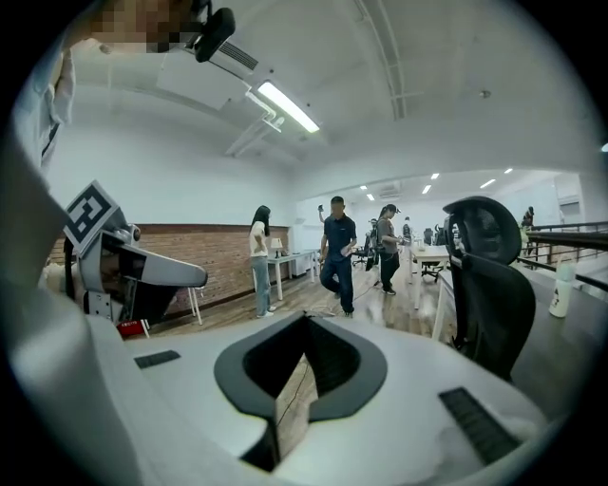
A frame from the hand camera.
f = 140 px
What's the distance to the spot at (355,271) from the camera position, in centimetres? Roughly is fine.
379 cm
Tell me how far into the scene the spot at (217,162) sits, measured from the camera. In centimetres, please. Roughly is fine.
214 cm
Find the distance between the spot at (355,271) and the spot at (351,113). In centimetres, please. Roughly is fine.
371 cm
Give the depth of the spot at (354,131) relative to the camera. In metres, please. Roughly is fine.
2.55 m
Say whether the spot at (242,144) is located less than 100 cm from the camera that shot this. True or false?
false
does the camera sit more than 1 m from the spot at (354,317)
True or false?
true
